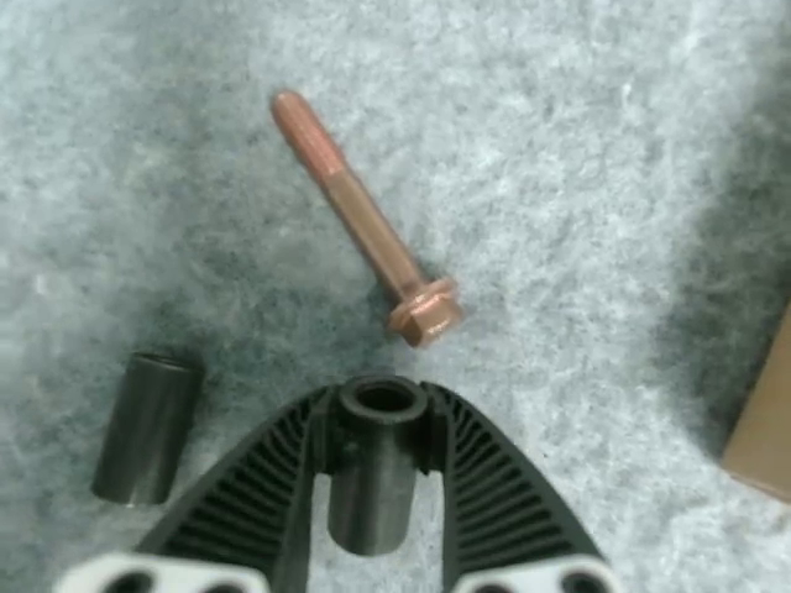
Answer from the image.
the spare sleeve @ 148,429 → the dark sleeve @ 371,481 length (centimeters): 5.8
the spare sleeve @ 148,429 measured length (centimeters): 3.5
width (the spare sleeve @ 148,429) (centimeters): 1.7
